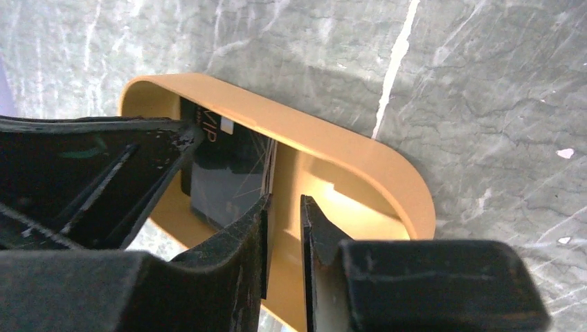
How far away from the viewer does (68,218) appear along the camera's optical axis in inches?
4.69

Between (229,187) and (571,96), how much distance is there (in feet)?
0.536

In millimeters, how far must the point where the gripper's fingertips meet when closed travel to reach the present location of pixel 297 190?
29

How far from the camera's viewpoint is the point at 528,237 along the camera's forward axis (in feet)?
0.402

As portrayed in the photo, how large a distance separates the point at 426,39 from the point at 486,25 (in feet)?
0.069

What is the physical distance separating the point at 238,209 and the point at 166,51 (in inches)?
4.80

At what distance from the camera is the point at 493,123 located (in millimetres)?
117

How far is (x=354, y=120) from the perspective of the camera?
0.149 m

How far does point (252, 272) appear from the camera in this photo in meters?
0.089

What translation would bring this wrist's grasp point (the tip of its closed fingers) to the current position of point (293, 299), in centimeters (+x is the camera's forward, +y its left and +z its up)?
(2.1, -0.3, -5.8)

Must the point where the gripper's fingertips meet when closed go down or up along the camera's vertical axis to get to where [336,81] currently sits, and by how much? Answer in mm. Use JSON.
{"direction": "up", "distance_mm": 60}

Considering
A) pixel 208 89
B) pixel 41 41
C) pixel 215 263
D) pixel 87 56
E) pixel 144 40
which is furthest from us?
pixel 41 41

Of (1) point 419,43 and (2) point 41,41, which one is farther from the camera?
(2) point 41,41

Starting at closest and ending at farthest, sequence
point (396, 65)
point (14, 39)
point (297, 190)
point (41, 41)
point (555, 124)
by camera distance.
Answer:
point (555, 124), point (396, 65), point (297, 190), point (41, 41), point (14, 39)

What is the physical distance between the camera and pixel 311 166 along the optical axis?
0.552 feet

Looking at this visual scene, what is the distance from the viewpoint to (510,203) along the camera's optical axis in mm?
122

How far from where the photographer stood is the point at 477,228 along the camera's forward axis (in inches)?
5.21

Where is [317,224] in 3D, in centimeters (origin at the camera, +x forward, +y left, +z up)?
(10.4, -0.6, -2.1)

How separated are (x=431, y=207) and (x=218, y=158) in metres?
0.120

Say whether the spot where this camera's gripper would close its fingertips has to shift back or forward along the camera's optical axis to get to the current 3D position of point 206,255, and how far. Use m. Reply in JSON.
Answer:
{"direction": "back", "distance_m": 0.072}

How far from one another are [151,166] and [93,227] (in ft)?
0.118

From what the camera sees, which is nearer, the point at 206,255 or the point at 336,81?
the point at 206,255

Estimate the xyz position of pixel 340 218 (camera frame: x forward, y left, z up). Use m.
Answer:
(0.168, -0.023, -0.030)

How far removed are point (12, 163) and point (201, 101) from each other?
0.072m

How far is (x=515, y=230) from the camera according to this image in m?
0.124

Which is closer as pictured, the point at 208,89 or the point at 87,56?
the point at 208,89

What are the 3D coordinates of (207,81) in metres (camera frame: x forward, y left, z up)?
(0.171, 0.052, 0.047)
